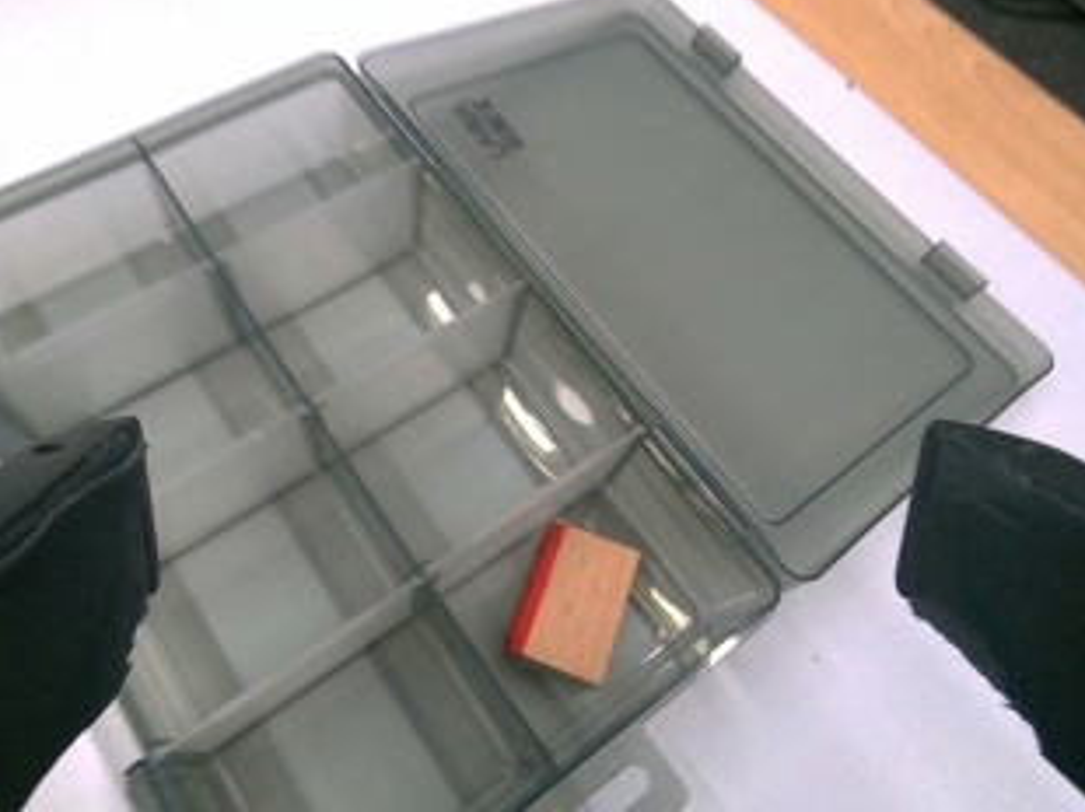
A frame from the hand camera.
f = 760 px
If someone meant to list the lid and the small wooden block at (568, 617) from right to left but mistakenly went left to right, which would they name first, the lid or the small wooden block at (568, 617)?
The small wooden block.
Does the lid appear somewhere other than right of the photo's centre?
No.
If the image centre were the origin and the x-axis pointed left, would the compartment box at (348, 271)'s x value be positive or negative?
Positive.
If the photo were a map with north at the top, would the lid be south of the small wooden block at (568, 617)?
No.
Scanning upward from the bottom edge of the image, which of the lid or the small wooden block at (568, 617) do you hit last?
The lid.
Would turning the camera right reduce the error in centring the compartment box at (348, 271)?
No.
